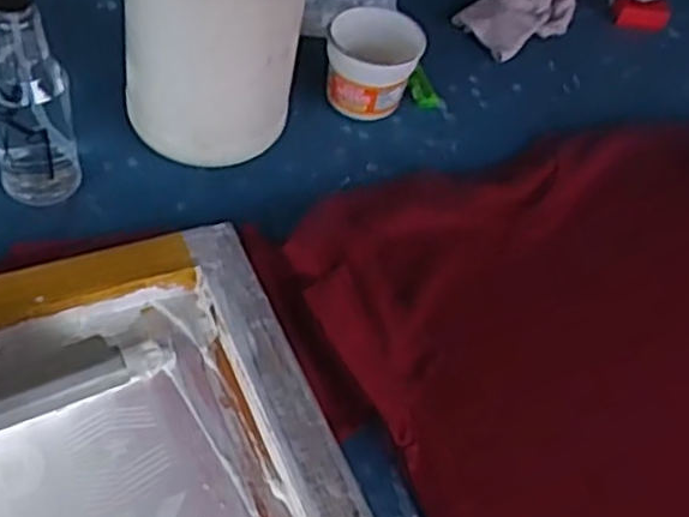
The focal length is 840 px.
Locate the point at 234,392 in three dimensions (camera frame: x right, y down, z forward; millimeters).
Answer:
(-84, 102, 633)

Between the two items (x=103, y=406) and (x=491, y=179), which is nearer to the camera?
(x=103, y=406)

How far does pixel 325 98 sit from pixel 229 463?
410 mm

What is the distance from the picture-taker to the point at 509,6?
99.1 centimetres

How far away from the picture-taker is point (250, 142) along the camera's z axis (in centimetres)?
76.9

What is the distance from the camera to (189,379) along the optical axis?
25.01 inches

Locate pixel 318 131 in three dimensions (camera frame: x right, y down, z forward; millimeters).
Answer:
(-27, -125, 843)

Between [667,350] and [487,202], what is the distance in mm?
276

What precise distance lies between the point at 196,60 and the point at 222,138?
0.079m

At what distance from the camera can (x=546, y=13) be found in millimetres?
1018

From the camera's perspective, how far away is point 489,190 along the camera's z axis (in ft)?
2.713

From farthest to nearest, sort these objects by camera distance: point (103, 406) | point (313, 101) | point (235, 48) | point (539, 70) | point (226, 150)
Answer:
point (539, 70) > point (313, 101) > point (226, 150) > point (235, 48) > point (103, 406)

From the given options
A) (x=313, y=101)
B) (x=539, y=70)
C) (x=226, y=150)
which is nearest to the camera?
(x=226, y=150)

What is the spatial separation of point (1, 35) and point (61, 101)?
0.234 feet

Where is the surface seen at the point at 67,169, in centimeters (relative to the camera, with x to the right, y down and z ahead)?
(-24.6, -7.9, 73.8)

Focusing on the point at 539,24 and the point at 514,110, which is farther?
the point at 539,24

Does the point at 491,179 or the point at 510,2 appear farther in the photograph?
the point at 510,2

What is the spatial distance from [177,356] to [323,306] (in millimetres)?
122

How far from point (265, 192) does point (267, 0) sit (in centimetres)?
17.7

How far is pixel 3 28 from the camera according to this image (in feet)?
2.046

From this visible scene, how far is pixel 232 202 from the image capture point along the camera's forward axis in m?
0.750

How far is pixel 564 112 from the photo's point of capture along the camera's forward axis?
93.5 cm

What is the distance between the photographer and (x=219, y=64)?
696 mm
